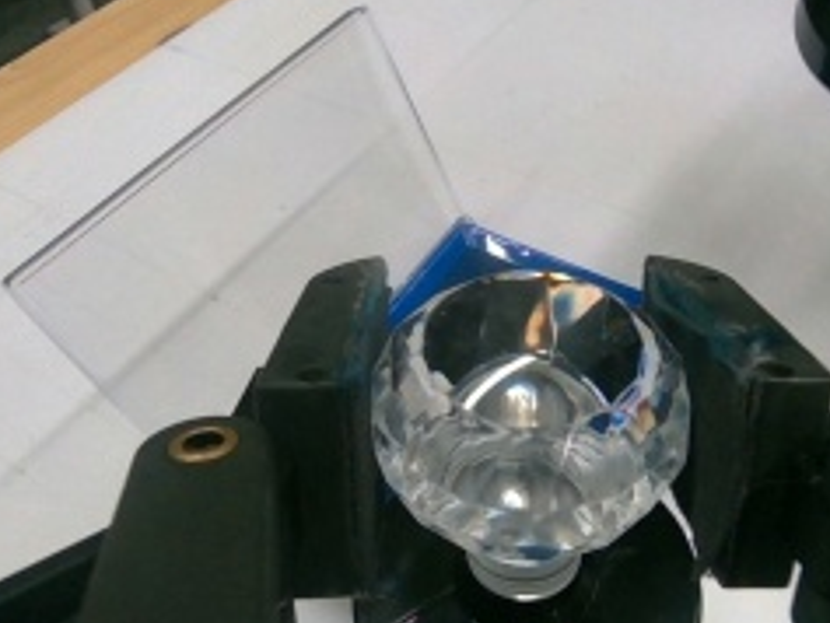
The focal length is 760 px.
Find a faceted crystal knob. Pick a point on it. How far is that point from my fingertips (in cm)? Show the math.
Where the fingertips would meet: at (510, 339), depth ≈ 10.8 cm
Faceted crystal knob: at (530, 390), depth ≈ 9.1 cm
Forward = object depth − fingertip depth = 9.1 − 10.8 = -1.7 cm
Right of the fingertips ≈ 0.2 cm
Down from the fingertips ≈ 0.7 cm
Total distance = √(forward² + right² + down²) = √((-1.7)² + 0.2² + 0.7²) = 1.8 cm
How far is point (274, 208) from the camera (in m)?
0.234
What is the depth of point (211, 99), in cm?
36.8
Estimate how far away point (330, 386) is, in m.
0.081
